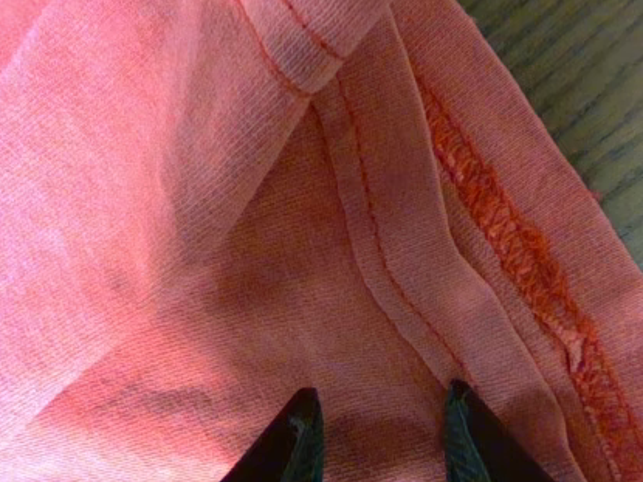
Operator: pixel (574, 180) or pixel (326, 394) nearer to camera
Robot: Checking pixel (574, 180) against pixel (326, 394), the one with less depth is pixel (574, 180).
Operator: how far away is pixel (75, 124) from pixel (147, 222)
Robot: As the crow flies, pixel (147, 222) to pixel (75, 124) is 24 millimetres.
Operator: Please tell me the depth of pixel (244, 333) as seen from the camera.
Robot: The distance between the lens and pixel (244, 333) is 102 millimetres.
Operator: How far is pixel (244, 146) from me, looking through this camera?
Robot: The range from the camera to pixel (244, 146) is 90 millimetres.
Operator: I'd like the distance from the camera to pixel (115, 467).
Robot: The estimated depth of pixel (115, 467) from the camera is 116 millimetres.
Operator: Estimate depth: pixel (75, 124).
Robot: The depth of pixel (75, 124) is 104 millimetres.
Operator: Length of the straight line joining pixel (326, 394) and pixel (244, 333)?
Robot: Straight-line distance, pixel (326, 394) to pixel (244, 333): 20 millimetres.
